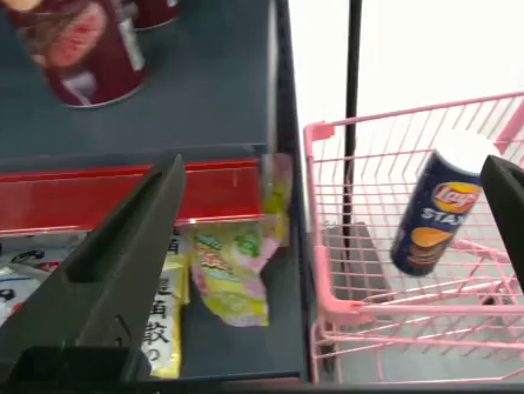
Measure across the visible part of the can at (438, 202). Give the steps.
Real span ≈ 5.9 cm
Opposite edges: (414, 190), (465, 215)
Span in pixels = √((465 - 414)² + (215 - 190)²) = 57 px
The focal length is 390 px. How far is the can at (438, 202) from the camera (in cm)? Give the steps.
Distance = focal length · real span / span in pixels = 390 · 5.9 / 57 = 40.4 cm
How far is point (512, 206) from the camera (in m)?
0.105
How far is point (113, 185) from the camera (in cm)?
20.9
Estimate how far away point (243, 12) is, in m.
0.338
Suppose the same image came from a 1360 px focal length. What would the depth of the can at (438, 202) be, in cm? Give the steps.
Distance = focal length · real span / span in pixels = 1360 · 5.9 / 57 = 140.8 cm
